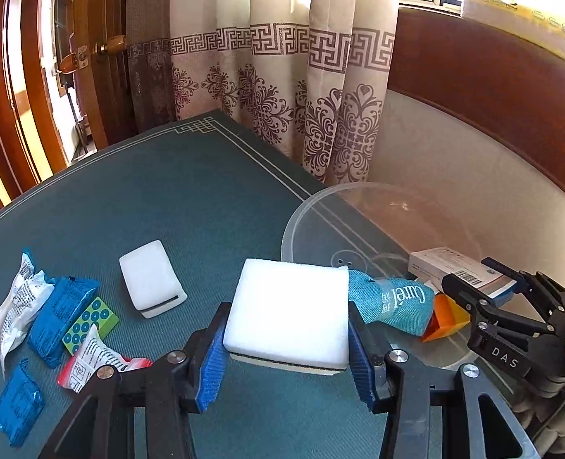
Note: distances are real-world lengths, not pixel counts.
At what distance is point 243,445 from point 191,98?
2.301 feet

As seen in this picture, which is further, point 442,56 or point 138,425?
point 442,56

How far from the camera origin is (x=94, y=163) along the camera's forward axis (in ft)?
1.195

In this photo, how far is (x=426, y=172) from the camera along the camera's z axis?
27.2cm

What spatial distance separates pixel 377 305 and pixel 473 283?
91mm

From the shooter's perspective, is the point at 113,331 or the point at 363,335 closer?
the point at 363,335

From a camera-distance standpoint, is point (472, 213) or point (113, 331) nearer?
point (113, 331)

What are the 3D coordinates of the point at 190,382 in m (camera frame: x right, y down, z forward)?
(-0.030, 0.048, 0.067)

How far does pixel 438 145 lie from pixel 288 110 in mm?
215

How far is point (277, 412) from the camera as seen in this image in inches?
5.84

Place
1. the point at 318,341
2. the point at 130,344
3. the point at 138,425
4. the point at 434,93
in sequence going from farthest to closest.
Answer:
the point at 434,93
the point at 130,344
the point at 138,425
the point at 318,341

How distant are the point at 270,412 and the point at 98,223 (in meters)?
0.292

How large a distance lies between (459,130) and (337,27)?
0.172 metres

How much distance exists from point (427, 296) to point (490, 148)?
17.1cm

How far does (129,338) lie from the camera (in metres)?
0.177

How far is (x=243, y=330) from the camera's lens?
93 mm

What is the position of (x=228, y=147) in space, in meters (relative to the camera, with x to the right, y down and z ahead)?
(-0.088, -0.134, 0.395)

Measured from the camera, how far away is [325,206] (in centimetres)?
27.1

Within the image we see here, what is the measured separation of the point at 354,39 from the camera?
21.3cm

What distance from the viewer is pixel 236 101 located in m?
0.460

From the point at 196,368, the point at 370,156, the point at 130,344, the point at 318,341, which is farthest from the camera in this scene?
the point at 370,156

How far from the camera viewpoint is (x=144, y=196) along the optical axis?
30.4cm

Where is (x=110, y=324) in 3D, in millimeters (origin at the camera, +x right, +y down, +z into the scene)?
(-152, 82, 176)
